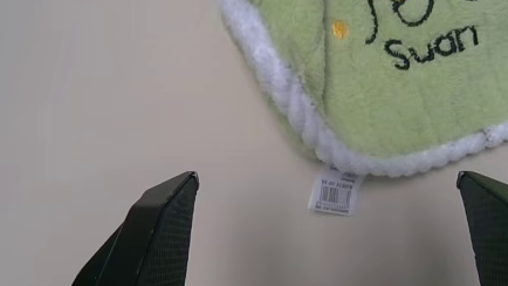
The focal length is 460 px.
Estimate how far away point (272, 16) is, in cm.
19.5
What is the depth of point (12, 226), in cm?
19.8
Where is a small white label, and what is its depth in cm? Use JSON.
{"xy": [334, 193], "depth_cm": 20.5}
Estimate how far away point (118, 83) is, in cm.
20.0
